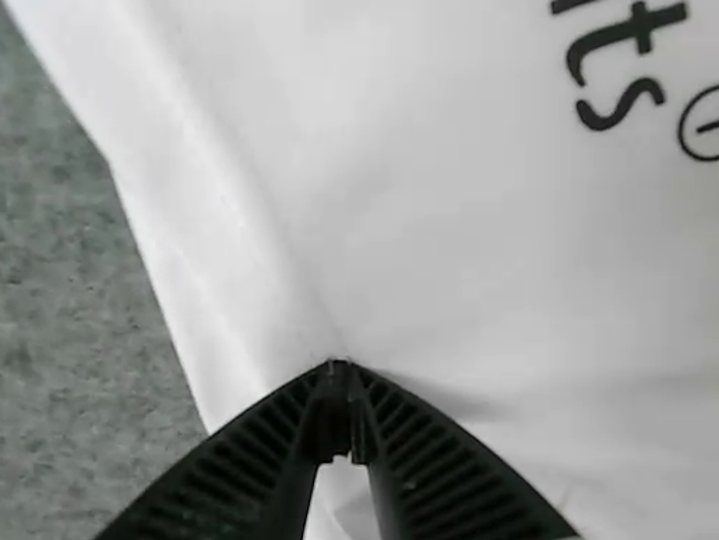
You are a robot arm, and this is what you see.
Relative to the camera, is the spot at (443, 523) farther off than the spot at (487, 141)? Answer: No.
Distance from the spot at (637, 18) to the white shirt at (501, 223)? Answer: 39 mm.
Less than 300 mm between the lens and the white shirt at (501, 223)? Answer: Yes.
